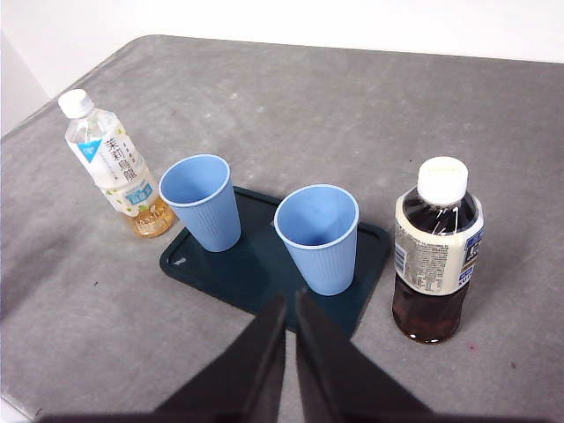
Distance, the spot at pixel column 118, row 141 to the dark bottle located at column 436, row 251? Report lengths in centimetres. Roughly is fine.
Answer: 35 cm
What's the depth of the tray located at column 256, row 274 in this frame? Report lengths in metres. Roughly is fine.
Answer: 0.48 m
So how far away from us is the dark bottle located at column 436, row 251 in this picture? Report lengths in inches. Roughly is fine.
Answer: 11 in
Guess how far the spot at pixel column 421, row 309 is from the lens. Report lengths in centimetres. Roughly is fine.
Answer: 35 cm
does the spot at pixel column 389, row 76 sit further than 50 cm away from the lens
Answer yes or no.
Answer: yes
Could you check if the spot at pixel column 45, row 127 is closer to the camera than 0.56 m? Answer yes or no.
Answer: no
